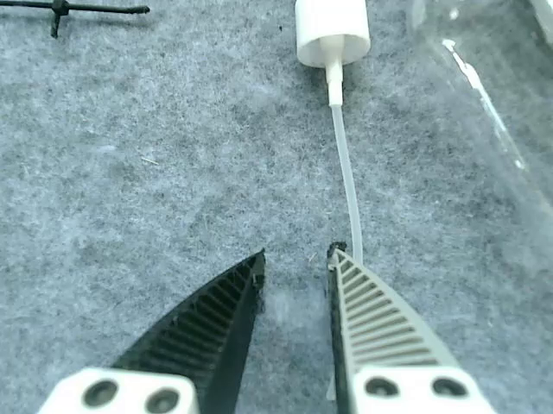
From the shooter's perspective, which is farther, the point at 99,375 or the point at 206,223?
the point at 206,223

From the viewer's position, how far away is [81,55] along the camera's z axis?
0.478ft

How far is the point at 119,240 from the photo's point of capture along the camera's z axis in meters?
0.139

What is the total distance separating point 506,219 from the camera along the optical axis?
12.4cm

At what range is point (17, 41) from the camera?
150 mm

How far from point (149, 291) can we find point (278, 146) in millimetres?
68

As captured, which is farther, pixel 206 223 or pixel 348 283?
pixel 206 223

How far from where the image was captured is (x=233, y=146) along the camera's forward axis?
0.445 ft

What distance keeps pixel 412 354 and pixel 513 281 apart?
6.0cm

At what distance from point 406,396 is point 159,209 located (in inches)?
3.89

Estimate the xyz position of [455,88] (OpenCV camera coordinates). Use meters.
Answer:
(0.058, -0.038, 0.127)

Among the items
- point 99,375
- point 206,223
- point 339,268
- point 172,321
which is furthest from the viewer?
point 206,223

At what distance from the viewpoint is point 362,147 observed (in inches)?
5.12

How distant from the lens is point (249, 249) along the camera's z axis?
13.3cm

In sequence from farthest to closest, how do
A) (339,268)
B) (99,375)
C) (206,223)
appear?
(206,223) → (339,268) → (99,375)

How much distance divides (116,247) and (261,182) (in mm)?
57

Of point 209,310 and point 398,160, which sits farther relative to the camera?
point 398,160

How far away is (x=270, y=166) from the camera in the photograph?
0.133m

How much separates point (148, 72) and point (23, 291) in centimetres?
9.2

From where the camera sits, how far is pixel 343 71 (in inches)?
5.21

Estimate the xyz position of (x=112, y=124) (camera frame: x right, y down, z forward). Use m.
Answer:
(-0.059, -0.030, 0.142)

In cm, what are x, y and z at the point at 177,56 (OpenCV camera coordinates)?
(-3.5, -5.4, 14.0)

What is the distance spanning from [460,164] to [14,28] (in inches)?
6.77
